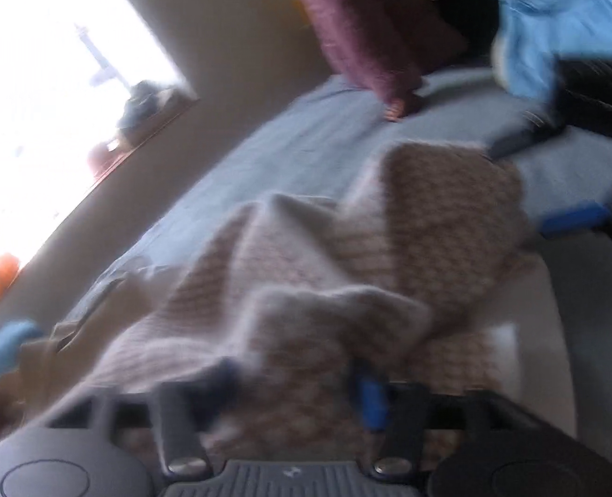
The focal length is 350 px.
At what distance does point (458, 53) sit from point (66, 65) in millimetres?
2025

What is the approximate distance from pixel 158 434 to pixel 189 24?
176.5cm

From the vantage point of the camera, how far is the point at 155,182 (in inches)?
56.15

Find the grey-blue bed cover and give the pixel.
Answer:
(288, 150)

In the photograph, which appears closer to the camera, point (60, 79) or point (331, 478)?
point (331, 478)

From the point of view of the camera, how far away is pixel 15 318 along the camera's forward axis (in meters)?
1.154

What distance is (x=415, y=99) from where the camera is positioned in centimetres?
57.8

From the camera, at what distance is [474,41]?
2.351ft

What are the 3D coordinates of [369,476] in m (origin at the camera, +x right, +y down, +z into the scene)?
(0.013, 0.044, 0.057)

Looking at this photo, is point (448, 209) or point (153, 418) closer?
point (153, 418)

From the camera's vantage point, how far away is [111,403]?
77 mm

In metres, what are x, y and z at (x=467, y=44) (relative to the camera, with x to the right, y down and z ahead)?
(0.398, -0.515, 0.697)

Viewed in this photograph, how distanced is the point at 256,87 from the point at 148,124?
1.759 ft

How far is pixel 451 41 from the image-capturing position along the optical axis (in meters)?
0.683

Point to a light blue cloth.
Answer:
[569,28]

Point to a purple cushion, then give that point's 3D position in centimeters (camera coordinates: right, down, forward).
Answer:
(363, 33), at (10.6, -39.2, 54.7)

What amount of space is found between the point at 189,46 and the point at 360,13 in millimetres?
1179

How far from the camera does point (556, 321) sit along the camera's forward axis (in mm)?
193

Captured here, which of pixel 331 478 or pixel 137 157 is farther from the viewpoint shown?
pixel 137 157

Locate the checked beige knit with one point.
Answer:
(335, 262)

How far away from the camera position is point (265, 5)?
144.9 centimetres
